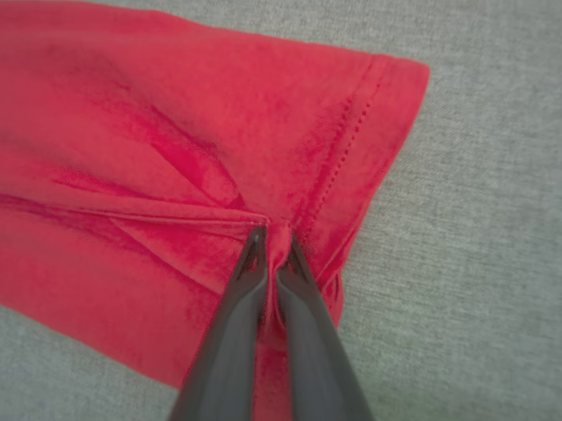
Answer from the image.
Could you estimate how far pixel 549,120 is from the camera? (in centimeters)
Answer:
10.3 cm
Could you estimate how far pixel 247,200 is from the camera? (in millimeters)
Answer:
101 mm
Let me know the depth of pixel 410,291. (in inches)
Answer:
3.9 in
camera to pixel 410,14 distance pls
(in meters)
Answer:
0.114 m
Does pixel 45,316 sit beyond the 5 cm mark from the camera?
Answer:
yes
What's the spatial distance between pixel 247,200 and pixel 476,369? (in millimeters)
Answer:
91 mm
